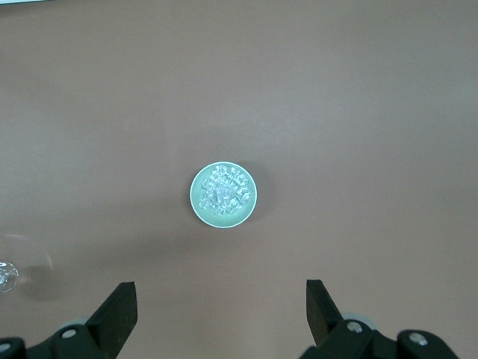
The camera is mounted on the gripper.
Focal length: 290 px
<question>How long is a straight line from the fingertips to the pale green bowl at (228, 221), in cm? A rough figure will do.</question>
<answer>44 cm in a straight line.</answer>
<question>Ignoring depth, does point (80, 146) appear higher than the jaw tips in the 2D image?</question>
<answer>Yes.</answer>
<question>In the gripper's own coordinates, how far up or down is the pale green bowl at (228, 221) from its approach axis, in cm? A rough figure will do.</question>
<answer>Move 7 cm down.</answer>
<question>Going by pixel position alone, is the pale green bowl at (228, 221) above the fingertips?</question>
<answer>Yes.</answer>
